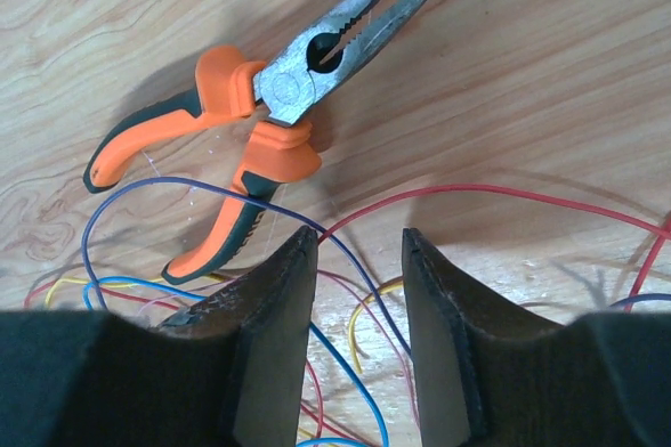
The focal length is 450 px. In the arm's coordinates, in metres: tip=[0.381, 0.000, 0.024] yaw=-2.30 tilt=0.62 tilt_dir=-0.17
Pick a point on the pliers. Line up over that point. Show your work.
Pliers: at (310, 68)
Going straight down, the gripper lands at: (353, 226)
Offset right in the image ≈ -0.005 m
Offset up in the image ≈ 0.056 m
Image right, in the arm's axes = (cos(yaw), sin(yaw)) = (cos(-2.30), sin(-2.30)) = (-0.666, -0.746)
Image up, in the arm's axes = (-sin(yaw), cos(yaw)) = (0.746, -0.666)
Move = offset right × image right + offset up × image up = -0.005 × (-0.666, -0.746) + 0.056 × (0.746, -0.666) = (0.045, -0.034) m
New position = tip + move = (0.381, 0.000) + (0.045, -0.034) = (0.426, -0.034) m
Distance to move = √(0.045² + (-0.034)²) = 0.056 m
Lined up before moving (within 0.02 m)? 0.056 ≥ 0.02, so no
